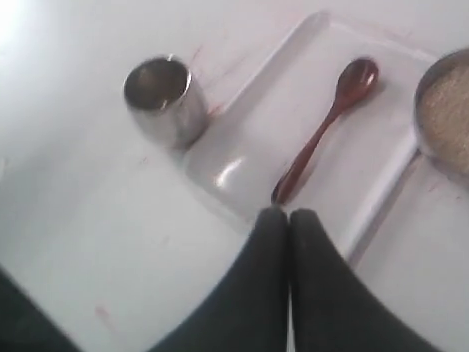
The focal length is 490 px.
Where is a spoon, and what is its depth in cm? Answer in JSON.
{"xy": [323, 129], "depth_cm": 52.3}
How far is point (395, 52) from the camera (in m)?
0.573
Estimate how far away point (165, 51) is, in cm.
62.8
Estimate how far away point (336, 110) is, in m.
0.528
